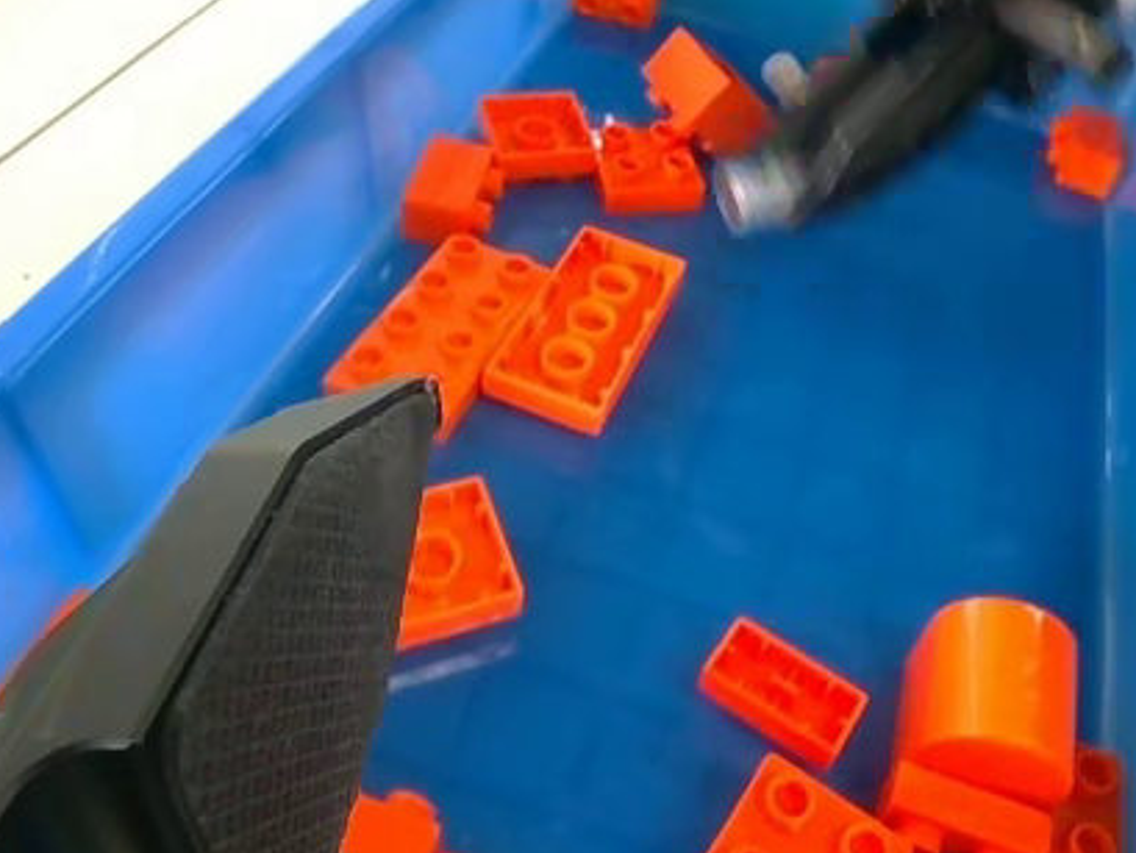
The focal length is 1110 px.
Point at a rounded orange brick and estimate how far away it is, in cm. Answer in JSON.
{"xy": [990, 682], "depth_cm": 20.2}
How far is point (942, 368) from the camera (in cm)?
29.9
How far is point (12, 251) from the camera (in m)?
0.274
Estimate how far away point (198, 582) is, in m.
0.064
